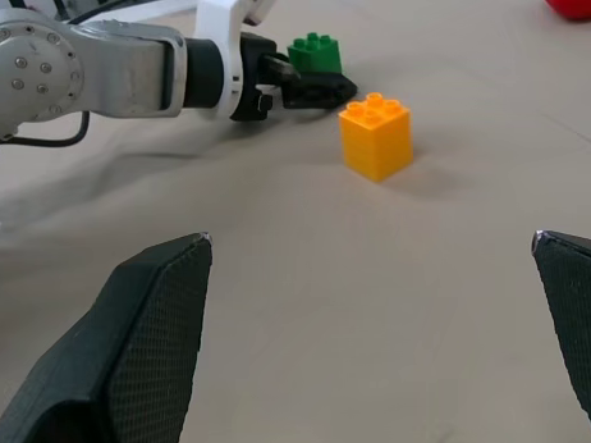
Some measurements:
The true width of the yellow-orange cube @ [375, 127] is 4 cm.
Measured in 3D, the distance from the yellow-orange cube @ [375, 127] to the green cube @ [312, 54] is 14 cm.
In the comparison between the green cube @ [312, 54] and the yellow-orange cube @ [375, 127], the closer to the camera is the yellow-orange cube.
